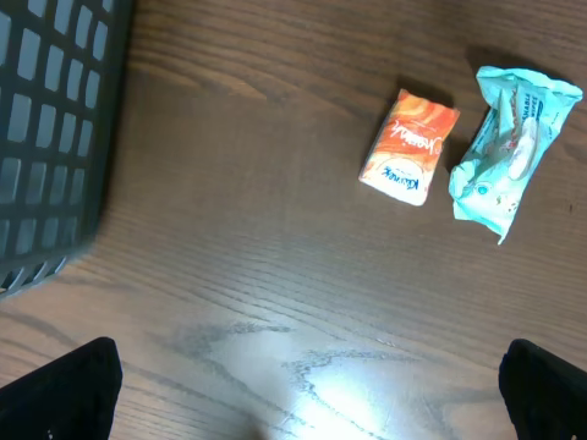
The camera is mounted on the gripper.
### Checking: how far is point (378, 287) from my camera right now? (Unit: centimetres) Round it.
32 centimetres, roughly.

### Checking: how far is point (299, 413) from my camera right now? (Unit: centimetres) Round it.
33 centimetres, roughly.

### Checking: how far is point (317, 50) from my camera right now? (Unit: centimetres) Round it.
32 centimetres, roughly.

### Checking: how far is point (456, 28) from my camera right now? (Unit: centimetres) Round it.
31 centimetres, roughly.

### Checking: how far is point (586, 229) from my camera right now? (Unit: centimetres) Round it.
30 centimetres, roughly.

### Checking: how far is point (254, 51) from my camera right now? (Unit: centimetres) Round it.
33 centimetres, roughly.

